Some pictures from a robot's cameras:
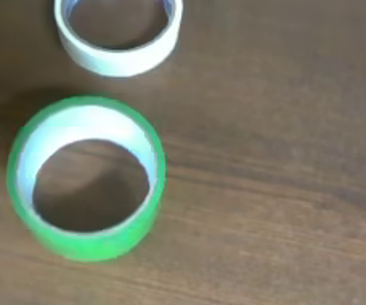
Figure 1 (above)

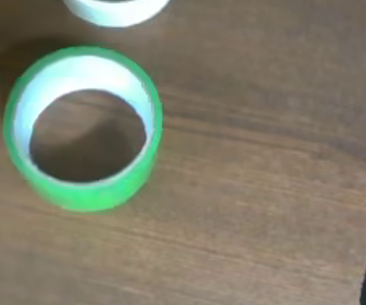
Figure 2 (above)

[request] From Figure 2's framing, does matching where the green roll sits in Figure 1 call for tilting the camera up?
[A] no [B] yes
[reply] B
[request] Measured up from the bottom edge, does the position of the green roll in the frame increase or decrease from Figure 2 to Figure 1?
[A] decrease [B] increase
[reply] A
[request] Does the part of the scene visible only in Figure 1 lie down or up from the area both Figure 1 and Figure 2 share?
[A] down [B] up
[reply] B
